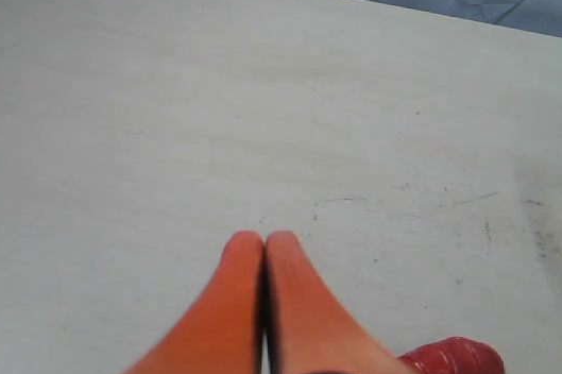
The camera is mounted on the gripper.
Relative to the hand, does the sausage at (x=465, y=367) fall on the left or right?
Right
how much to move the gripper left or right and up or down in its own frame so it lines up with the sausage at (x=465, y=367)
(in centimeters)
9.7 centimeters right; 12.0 centimeters down
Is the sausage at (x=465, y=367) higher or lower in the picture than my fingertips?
Lower
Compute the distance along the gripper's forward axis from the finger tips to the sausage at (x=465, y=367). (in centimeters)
About 9.5 centimeters
